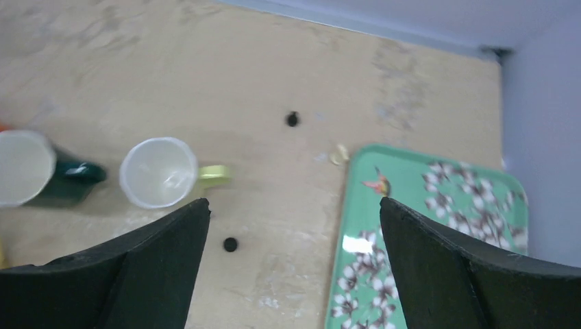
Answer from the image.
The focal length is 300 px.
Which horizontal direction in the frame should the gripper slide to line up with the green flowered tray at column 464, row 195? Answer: right
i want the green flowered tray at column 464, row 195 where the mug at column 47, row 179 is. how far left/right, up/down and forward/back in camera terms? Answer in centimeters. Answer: 51.3 centimetres to the left, 3.4 centimetres up, 22.3 centimetres back
